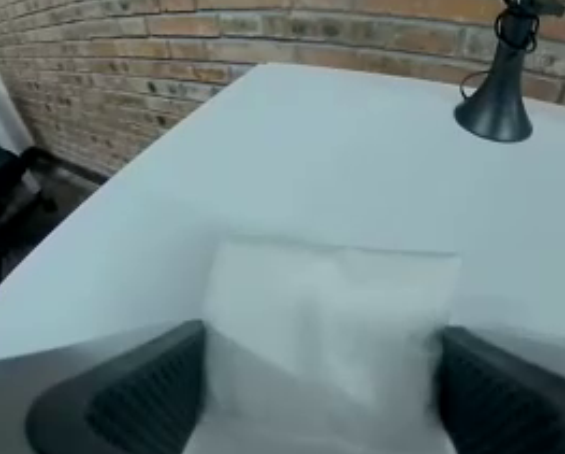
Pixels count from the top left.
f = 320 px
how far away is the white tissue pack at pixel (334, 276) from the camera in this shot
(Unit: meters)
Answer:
About 0.092 m.
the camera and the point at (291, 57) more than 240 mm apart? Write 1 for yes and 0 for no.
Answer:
1
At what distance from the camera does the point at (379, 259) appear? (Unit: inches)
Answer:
It's about 3.6 in away.
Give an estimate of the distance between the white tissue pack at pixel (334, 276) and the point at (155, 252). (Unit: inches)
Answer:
Around 8.6 in.
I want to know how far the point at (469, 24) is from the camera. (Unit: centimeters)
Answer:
About 37.6 cm.
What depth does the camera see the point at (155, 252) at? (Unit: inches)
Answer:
The point at (155, 252) sits about 10.8 in away.
